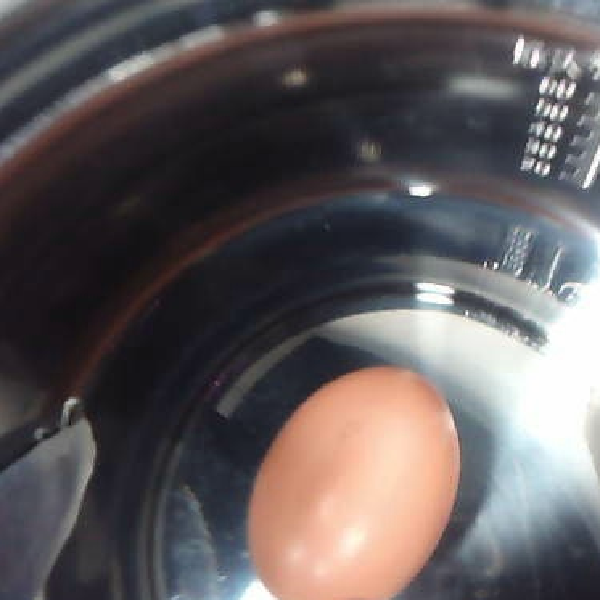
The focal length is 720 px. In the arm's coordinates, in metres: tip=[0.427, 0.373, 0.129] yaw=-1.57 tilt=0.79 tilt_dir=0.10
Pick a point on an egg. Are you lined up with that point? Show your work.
Egg: at (354, 488)
Where the gripper would land if lowered vertically: (352, 441)
Error right in the picture ≈ 0.000 m
Error up in the picture ≈ -0.010 m
Picture right, in the arm's axes = (cos(yaw), sin(yaw)) = (cos(-1.57), sin(-1.57)) = (0.001, -1.000)
Picture up, in the arm's axes = (-sin(yaw), cos(yaw)) = (1.000, 0.001)
Move = error right * picture right + error up * picture up = 0.000 * (0.001, -1.000) + (-0.010) * (1.000, 0.001) = (-0.010, 0.000) m
Target = tip + move = (0.427, 0.373) + (-0.010, 0.000) = (0.417, 0.373) m
Distance to move = sqrt((-0.010)^2 + 0.000^2) = 0.010 m
Lined up (within 0.02 m)? 0.010 < 0.02, so yes
